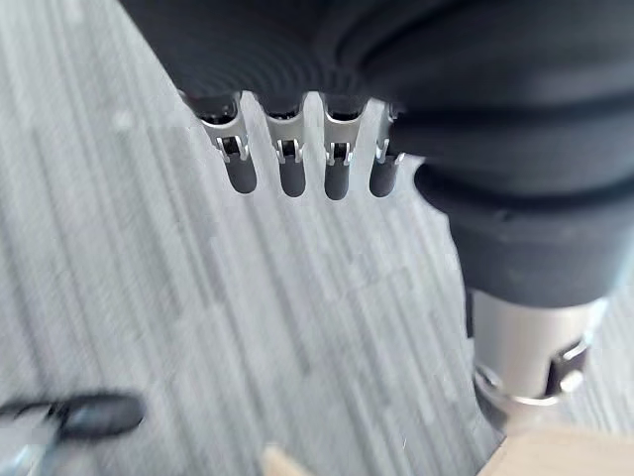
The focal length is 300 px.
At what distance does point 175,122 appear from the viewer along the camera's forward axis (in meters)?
0.68

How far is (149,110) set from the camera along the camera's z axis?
0.65 metres

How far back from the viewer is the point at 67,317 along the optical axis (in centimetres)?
48.8

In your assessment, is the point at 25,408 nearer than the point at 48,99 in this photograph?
Yes

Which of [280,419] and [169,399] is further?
[280,419]

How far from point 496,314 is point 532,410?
32mm

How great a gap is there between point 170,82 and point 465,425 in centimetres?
121.5

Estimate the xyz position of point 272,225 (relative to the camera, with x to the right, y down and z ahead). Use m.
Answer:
(-0.129, -0.051, 0.733)

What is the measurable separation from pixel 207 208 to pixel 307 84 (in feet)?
2.13

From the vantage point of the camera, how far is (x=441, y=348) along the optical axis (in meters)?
0.94

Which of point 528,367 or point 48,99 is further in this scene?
point 48,99

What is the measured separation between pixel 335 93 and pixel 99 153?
0.69 metres

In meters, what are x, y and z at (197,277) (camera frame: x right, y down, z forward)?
(-0.260, 0.062, 0.610)

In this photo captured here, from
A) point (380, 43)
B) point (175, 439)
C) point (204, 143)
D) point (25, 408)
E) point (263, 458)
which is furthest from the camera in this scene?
point (204, 143)

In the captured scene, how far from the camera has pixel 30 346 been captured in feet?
1.49

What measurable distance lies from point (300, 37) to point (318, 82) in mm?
15

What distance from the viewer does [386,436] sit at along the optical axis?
74.4cm

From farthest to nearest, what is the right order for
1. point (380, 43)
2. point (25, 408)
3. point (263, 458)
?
point (263, 458), point (25, 408), point (380, 43)

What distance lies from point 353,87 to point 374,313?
31.98 inches

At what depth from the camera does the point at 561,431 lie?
3.253 ft

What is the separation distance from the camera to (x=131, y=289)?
544mm

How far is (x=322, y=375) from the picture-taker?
0.70 m

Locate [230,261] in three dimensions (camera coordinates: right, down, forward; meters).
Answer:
(-0.208, 0.032, 0.655)
